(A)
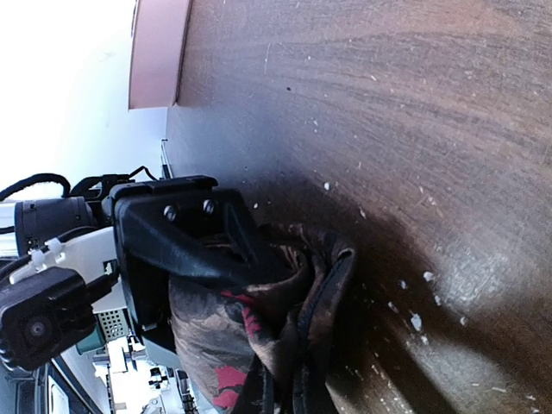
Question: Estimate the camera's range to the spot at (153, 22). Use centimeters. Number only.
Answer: 35.1

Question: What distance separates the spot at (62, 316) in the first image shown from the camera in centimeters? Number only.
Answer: 10.1

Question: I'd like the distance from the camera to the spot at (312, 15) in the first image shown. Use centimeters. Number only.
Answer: 11.2

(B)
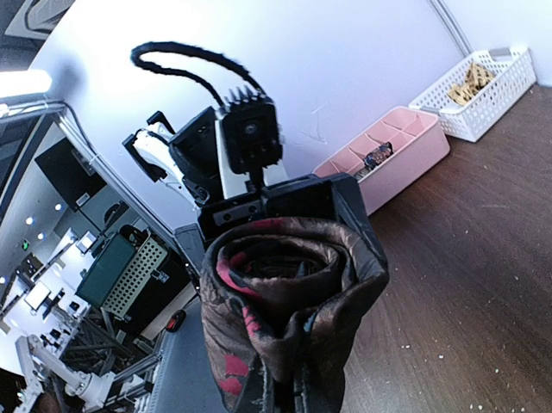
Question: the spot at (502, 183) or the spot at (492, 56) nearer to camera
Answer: spot at (502, 183)

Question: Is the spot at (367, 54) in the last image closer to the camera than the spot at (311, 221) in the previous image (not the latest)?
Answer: no

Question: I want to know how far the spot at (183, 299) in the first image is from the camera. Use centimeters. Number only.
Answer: 10.8

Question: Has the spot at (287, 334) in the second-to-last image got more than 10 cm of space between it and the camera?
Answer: no

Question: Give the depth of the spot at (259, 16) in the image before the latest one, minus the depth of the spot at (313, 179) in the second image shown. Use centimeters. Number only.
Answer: -6.4

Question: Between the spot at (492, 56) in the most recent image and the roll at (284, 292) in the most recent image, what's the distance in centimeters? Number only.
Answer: 83.2

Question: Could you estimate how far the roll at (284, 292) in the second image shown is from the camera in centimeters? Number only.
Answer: 9.2

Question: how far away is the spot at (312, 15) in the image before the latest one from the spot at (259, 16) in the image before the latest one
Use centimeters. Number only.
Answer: 6.5

